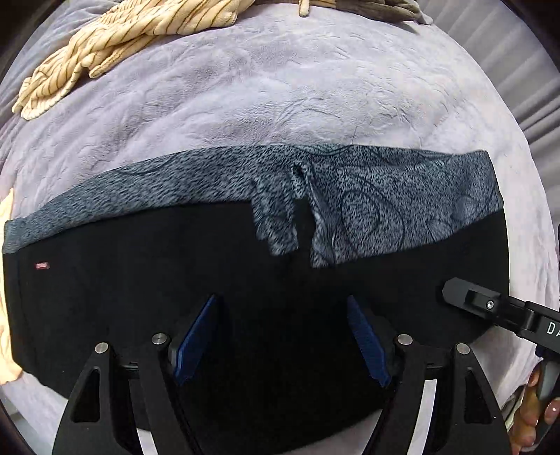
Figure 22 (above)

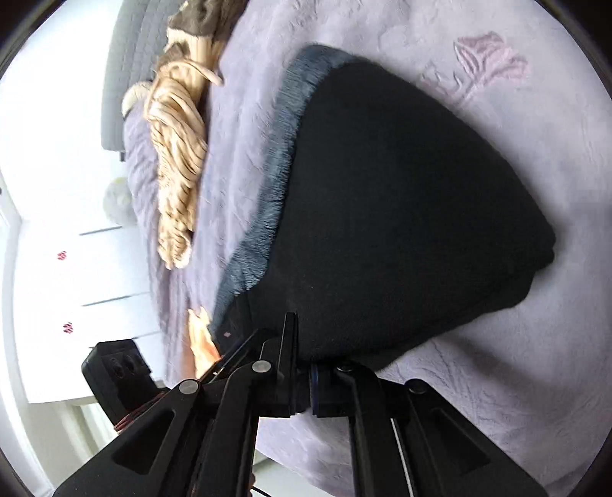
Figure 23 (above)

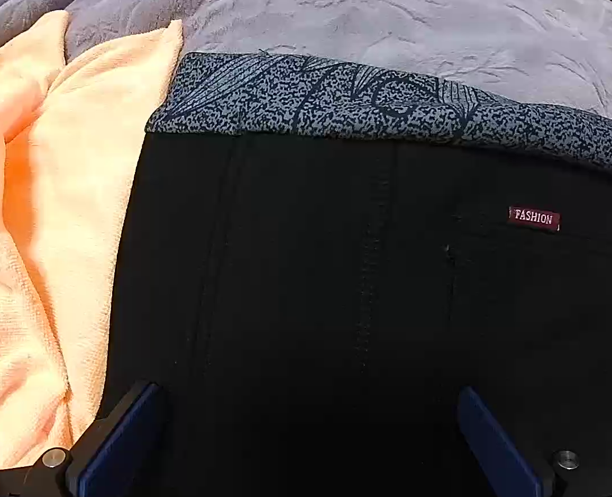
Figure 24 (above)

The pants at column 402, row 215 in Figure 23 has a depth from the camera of 145 millimetres.
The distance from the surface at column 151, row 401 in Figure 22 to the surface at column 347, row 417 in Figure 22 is 132 millimetres.
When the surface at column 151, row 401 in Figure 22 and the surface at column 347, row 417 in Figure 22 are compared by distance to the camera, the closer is the surface at column 151, row 401 in Figure 22.
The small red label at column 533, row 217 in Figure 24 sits 116 millimetres from the camera.
